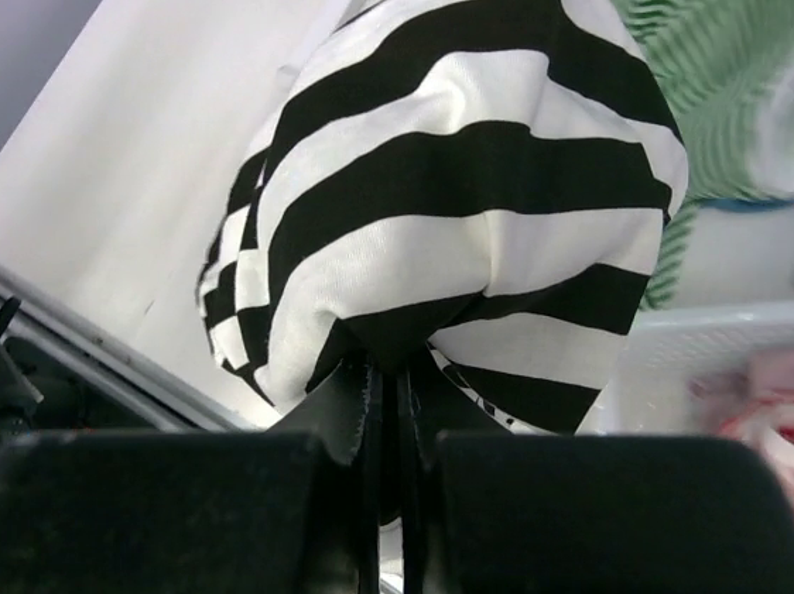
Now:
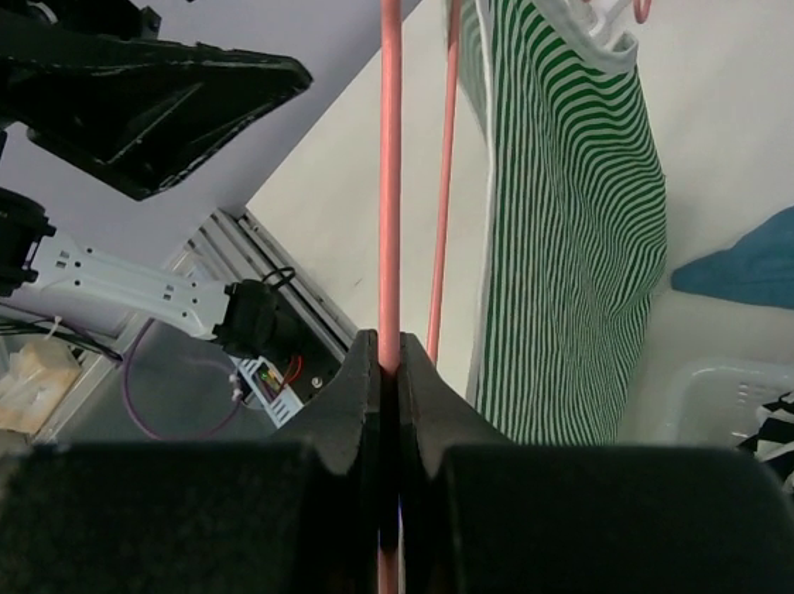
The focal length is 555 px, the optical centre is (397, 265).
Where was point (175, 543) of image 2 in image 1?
on the gripper
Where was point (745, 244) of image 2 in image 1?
hidden
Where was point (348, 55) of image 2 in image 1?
[65, 1]
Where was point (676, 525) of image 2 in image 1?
on the gripper
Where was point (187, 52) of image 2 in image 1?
moved
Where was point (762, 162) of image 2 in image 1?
hidden
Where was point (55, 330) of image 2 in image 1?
out of view
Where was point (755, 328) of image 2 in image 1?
hidden
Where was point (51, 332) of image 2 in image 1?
out of view
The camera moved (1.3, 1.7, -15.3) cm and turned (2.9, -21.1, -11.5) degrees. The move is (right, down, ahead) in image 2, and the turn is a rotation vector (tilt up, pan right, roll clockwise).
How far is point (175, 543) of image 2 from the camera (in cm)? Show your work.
Match in image 1: it moves with the camera, so can't triangulate
Estimated depth ≈ 3.0 cm
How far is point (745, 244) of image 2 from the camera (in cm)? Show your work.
Match in image 1: hidden, so can't triangulate
Estimated depth ≈ 53.6 cm
